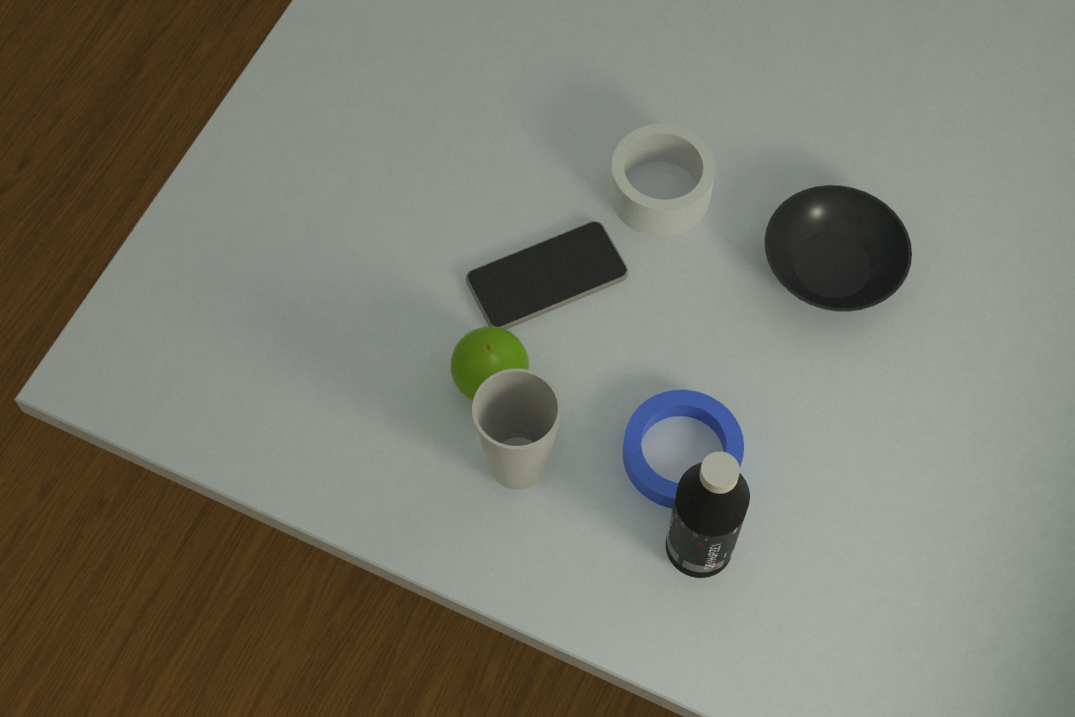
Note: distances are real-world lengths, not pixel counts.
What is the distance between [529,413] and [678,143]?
12.94 inches

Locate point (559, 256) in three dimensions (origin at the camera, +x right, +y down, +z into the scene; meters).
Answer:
(0.021, -0.097, 1.456)

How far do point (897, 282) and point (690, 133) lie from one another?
244 mm

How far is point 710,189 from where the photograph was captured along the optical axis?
1451mm

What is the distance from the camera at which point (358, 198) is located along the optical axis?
4.906ft

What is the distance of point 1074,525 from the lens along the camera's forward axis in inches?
52.83

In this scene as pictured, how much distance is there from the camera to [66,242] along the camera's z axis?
7.412 ft

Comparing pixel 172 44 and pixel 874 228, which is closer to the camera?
pixel 874 228

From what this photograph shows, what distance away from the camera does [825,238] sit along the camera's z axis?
1.471 m

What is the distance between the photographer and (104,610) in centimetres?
200.2

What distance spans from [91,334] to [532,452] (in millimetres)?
455

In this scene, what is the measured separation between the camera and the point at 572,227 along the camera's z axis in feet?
4.857

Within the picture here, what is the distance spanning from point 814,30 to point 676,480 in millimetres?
533

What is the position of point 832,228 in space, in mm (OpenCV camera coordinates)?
(285, -125, 1474)

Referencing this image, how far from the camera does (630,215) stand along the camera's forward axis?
1462mm

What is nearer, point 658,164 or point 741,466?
point 741,466

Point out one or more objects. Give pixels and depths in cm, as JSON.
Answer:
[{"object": "cup", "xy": [516, 421], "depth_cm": 135.1}]
